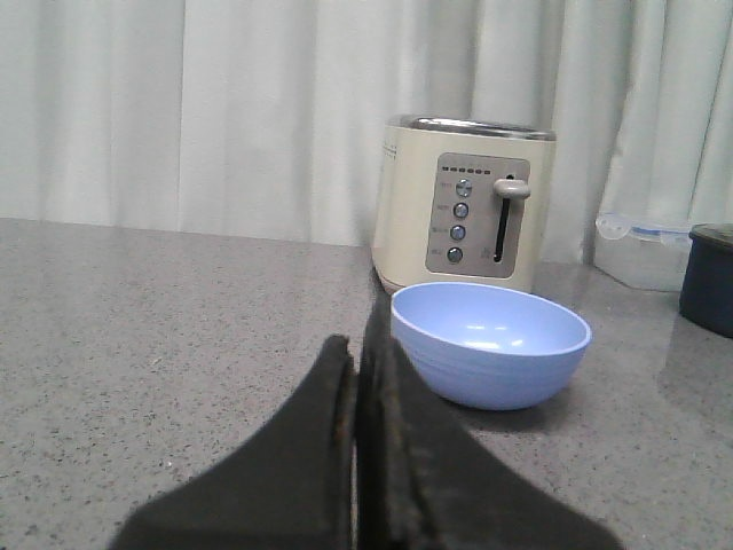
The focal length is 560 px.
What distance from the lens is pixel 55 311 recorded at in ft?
1.524

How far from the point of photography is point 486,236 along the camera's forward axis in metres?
0.508

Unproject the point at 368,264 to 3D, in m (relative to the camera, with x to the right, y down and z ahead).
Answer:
(0.001, 0.015, 0.694)

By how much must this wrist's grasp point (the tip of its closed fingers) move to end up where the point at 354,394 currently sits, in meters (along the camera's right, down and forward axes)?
(-0.002, -0.010, -0.025)

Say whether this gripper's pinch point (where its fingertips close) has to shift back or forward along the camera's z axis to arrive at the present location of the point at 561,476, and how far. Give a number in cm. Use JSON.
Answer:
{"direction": "forward", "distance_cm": 19.1}

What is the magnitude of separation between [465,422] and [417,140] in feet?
0.813

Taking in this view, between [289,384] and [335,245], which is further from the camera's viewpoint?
[335,245]

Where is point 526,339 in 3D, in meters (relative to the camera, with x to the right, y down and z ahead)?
(0.118, 0.065, 0.421)

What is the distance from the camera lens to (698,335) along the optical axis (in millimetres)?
549

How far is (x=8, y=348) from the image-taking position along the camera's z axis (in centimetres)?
39.2

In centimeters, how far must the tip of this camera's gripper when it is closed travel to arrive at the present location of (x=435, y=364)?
23.0

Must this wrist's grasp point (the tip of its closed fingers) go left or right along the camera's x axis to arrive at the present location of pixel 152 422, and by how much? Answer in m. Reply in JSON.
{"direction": "left", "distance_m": 0.121}

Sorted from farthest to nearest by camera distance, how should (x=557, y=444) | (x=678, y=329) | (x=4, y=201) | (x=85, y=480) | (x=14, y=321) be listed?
1. (x=4, y=201)
2. (x=678, y=329)
3. (x=14, y=321)
4. (x=557, y=444)
5. (x=85, y=480)

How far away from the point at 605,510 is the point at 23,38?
77.3cm

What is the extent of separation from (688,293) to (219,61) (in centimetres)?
60.0

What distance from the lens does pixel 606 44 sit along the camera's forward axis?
73.4 cm

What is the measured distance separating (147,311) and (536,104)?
557 mm

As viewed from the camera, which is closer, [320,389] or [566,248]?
[320,389]

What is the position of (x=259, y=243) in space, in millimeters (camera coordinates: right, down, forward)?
(-142, -11, 745)

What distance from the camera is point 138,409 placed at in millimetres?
333

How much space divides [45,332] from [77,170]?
375mm

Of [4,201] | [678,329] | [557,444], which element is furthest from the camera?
[4,201]

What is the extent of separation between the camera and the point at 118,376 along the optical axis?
36.9 centimetres

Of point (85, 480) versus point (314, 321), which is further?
point (314, 321)

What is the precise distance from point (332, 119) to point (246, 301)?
311 millimetres

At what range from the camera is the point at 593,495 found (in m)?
0.293

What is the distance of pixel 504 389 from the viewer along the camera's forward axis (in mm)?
331
